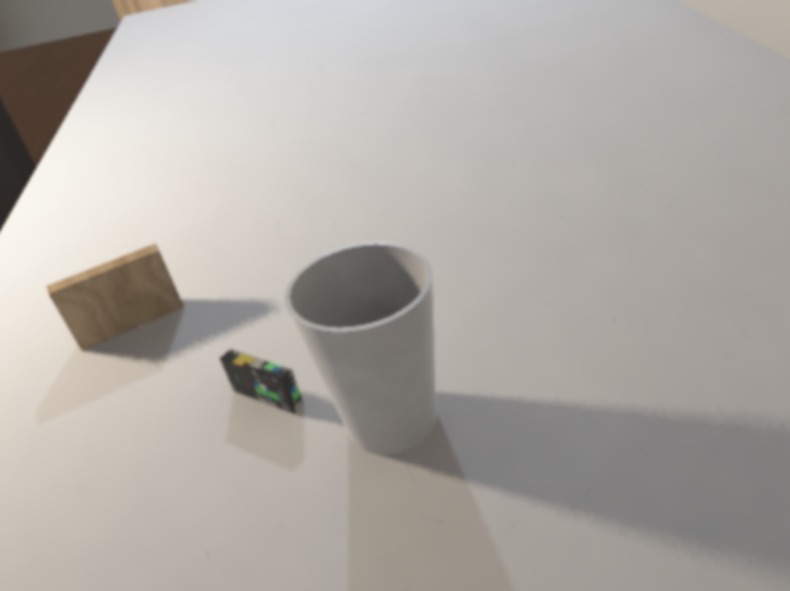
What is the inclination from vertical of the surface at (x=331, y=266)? 7°
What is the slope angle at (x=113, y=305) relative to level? 90°
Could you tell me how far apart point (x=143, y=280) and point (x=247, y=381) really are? 158 mm
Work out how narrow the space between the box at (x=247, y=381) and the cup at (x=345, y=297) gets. 34 mm
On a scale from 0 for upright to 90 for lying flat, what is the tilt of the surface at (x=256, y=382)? 0°
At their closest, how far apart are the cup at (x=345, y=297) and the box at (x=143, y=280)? 208 mm
